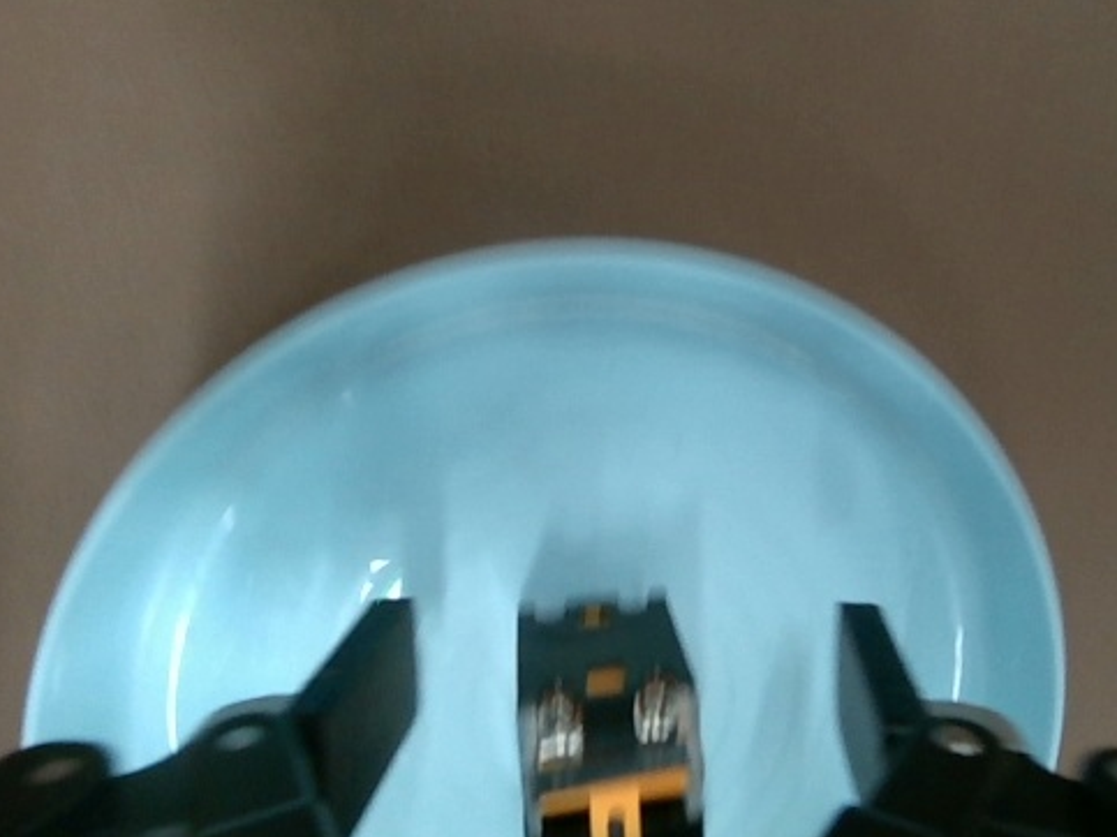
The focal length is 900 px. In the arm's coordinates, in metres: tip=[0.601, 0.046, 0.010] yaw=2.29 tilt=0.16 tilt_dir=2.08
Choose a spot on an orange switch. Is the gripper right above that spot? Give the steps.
Orange switch: at (607, 727)
Going straight down, the gripper lands at: (626, 667)
Offset right in the picture ≈ -0.005 m
Offset up in the picture ≈ -0.001 m
Picture right, in the arm's axes = (cos(yaw), sin(yaw)) = (cos(2.29), sin(2.29)) = (-0.659, 0.752)
Picture up, in the arm's axes = (-sin(yaw), cos(yaw)) = (-0.752, -0.659)
Move = offset right × picture right + offset up × picture up = -0.005 × (-0.659, 0.752) + (-0.001) × (-0.752, -0.659) = (0.004, -0.003) m
Goal = tip + move = (0.601, 0.046) + (0.004, -0.003) = (0.605, 0.043) m
Distance to move = √(0.004² + (-0.003)²) = 0.005 m
Lined up (within 0.02 m)? 0.005 < 0.02, so yes
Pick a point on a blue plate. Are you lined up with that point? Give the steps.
Blue plate: at (257, 435)
Going straight down, the gripper lands at: (626, 667)
Offset right in the picture ≈ -0.062 m
Offset up in the picture ≈ 0.046 m
Picture right, in the arm's axes = (cos(yaw), sin(yaw)) = (cos(2.29), sin(2.29)) = (-0.659, 0.752)
Picture up, in the arm's axes = (-sin(yaw), cos(yaw)) = (-0.752, -0.659)
Move = offset right × picture right + offset up × picture up = -0.062 × (-0.659, 0.752) + 0.046 × (-0.752, -0.659) = (0.006, -0.077) m
Goal = tip + move = (0.601, 0.046) + (0.006, -0.077) = (0.607, -0.031) m
Distance to move = √(0.006² + (-0.077)²) = 0.077 m
Lined up (within 0.02 m)? 0.077 ≥ 0.02, so no
